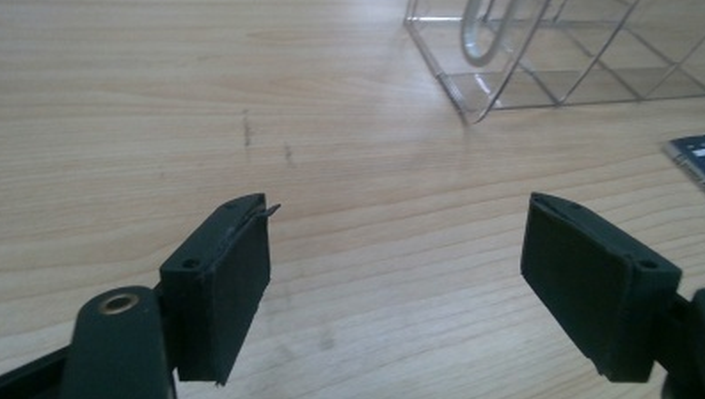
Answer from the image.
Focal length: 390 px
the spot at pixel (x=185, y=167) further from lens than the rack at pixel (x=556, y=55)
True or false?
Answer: False
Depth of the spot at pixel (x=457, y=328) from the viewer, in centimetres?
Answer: 16.4 cm.
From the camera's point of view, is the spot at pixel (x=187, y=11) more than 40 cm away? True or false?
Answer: False
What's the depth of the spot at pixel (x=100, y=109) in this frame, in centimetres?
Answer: Roughly 21.2 cm.
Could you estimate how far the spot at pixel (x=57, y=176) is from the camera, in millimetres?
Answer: Somewhere near 182 mm.
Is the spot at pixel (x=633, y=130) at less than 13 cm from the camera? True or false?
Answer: False
